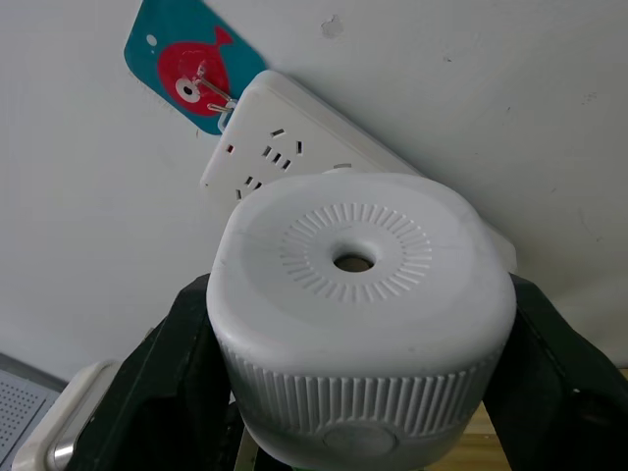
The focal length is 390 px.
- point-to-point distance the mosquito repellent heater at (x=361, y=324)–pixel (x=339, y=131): 11.4 cm
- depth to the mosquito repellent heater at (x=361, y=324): 6.2 cm
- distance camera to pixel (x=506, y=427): 7.2 cm
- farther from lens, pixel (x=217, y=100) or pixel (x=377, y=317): pixel (x=217, y=100)
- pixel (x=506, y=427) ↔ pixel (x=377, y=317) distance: 3.6 cm
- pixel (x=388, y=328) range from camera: 6.1 cm
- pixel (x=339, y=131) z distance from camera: 16.0 cm
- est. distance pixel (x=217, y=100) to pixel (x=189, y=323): 14.9 cm
